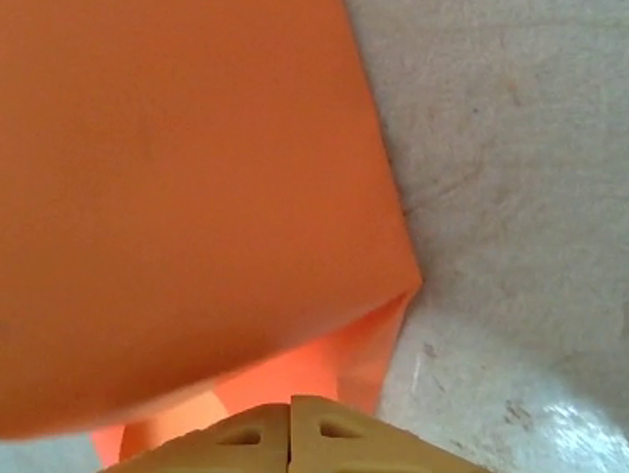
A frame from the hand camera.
- Which is more close to camera, the point at 261,226 or the point at 392,379?
= point at 261,226
- Tell me the distance between the camera and the point at 424,116. (Unit: meters) Digits only.
= 0.102
- What's the depth of the point at 414,460 in this frame (meters)? Digits only.
= 0.076
- which is deeper the point at 61,255 or the point at 523,248
= point at 523,248
- does the point at 611,96 exceed 0.2 meters in distance from the camera
Answer yes or no.
= No.
